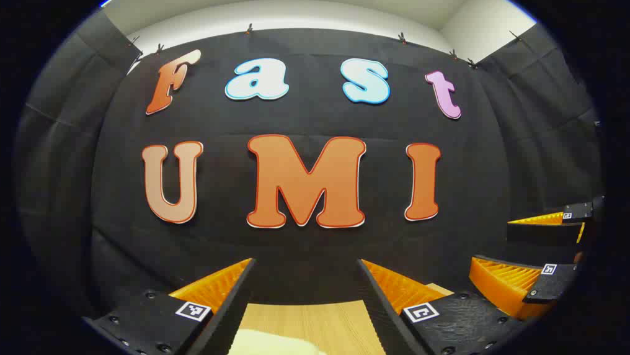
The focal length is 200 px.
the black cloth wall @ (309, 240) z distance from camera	0.62 metres
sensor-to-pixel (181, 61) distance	0.62 metres
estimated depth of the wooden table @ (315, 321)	0.50 metres
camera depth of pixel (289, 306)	0.60 metres
